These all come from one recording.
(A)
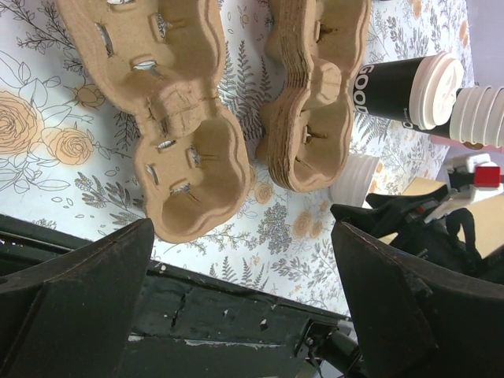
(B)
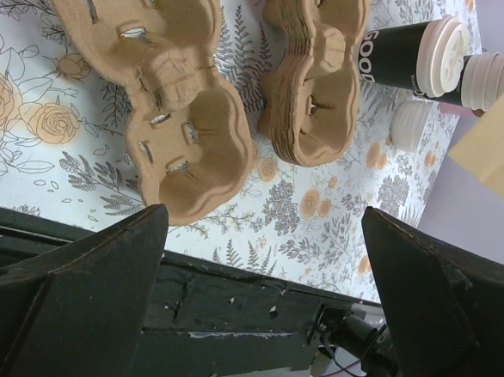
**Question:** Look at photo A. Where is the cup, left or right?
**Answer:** right

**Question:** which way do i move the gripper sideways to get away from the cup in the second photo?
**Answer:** left

